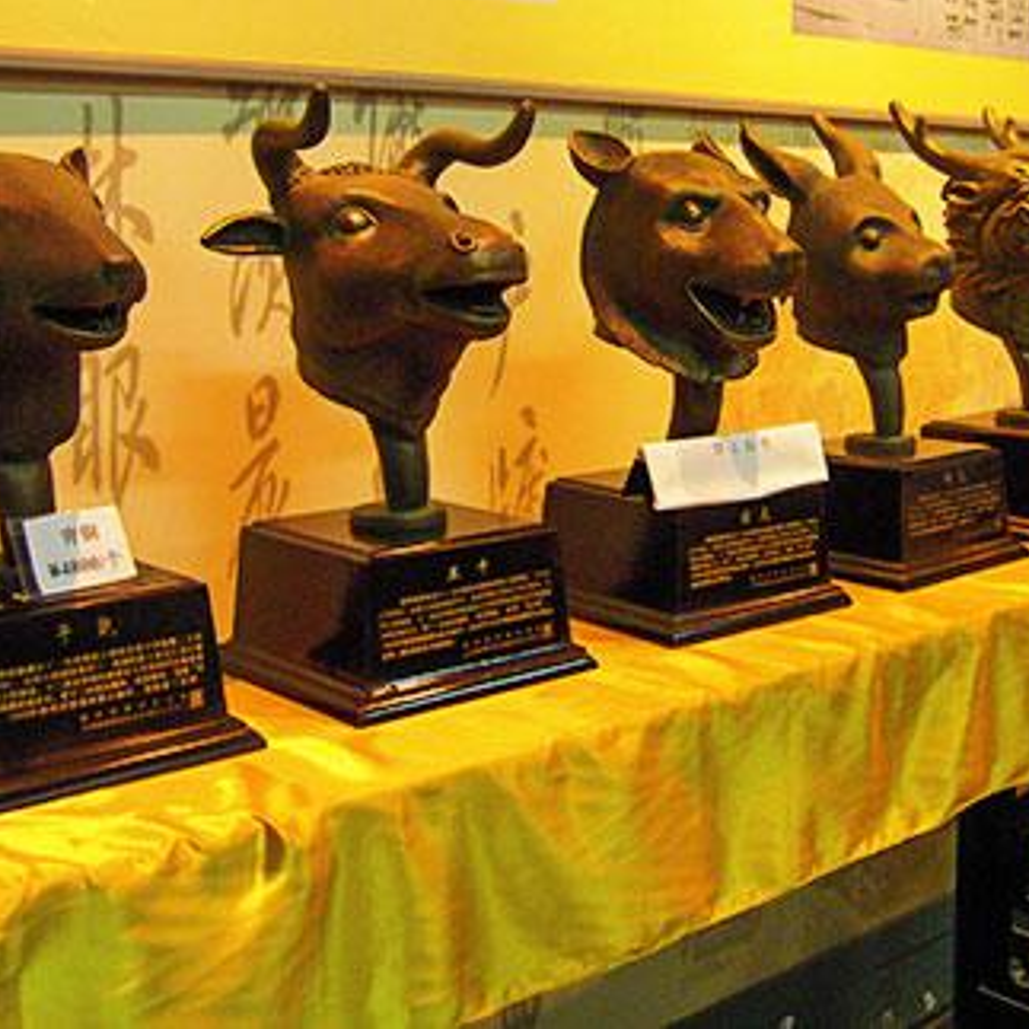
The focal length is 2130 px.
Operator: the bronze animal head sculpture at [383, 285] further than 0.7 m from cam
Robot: Yes
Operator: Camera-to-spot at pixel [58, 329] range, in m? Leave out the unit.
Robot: 1.34
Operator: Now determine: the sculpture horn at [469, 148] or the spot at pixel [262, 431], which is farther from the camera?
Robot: spot at pixel [262, 431]
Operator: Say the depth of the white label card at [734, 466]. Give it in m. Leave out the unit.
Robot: 1.60
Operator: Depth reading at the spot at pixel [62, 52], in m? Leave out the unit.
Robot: 1.61
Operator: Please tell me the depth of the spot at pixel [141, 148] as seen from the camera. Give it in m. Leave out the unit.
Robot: 1.66
